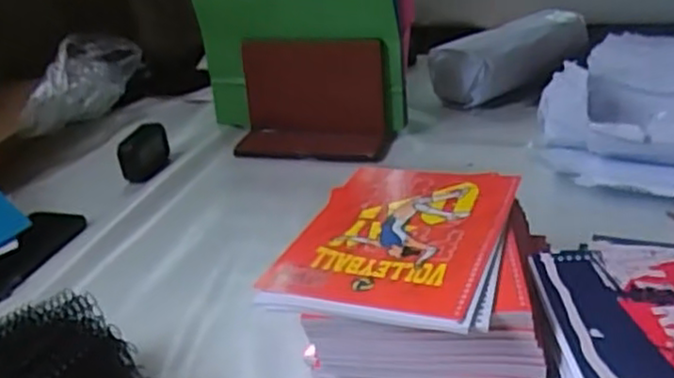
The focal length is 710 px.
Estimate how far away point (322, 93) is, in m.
0.87
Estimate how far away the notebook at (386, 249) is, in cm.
53.4
